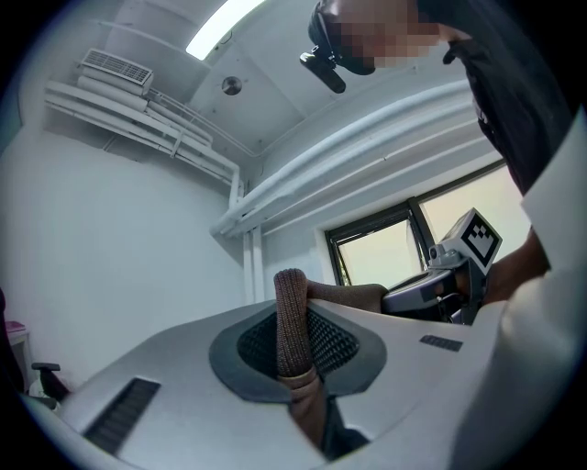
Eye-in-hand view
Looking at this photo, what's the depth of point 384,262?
About 1.32 m from the camera.
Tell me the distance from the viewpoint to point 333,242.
It's roughly 1.48 m from the lens.
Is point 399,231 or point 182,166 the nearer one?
Point 399,231.
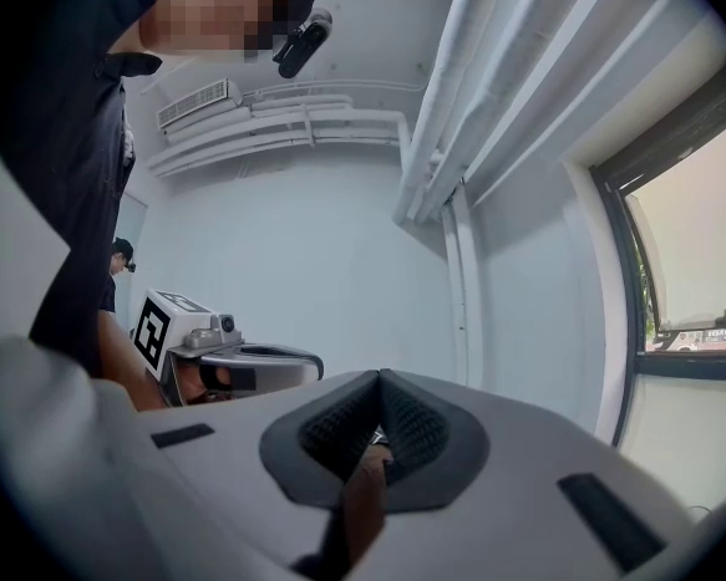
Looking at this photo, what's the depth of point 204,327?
About 0.18 m from the camera.
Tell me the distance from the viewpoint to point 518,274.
It's roughly 0.83 m from the lens.
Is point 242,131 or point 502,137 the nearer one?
Point 502,137.
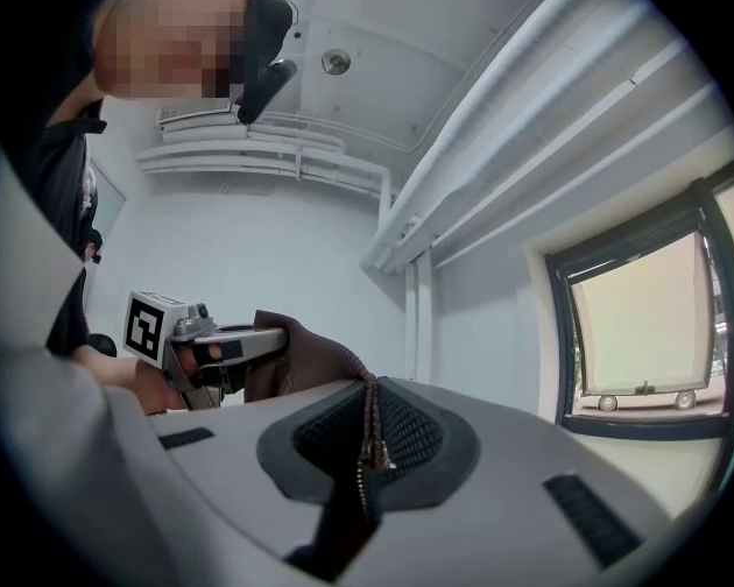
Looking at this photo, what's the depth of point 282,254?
About 1.45 m from the camera.
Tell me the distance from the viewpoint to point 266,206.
It's roughly 1.52 m from the lens.
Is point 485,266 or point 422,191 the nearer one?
Point 422,191.
